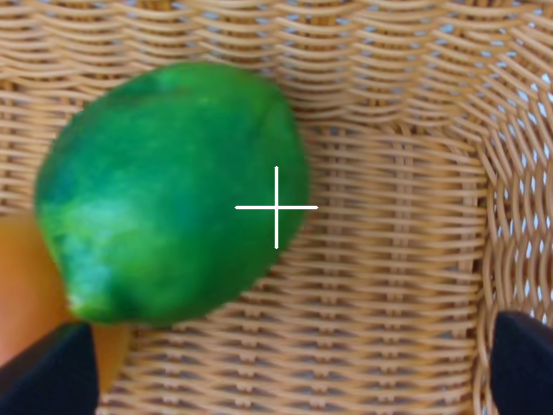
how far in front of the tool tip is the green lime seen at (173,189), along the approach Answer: 2.8cm.
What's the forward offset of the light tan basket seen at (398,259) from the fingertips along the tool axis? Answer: 8.8cm.
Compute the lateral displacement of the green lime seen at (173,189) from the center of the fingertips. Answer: Left by 2.9cm.
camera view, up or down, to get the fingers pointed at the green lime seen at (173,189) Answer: Up.
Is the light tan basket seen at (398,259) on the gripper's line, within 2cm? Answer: No.
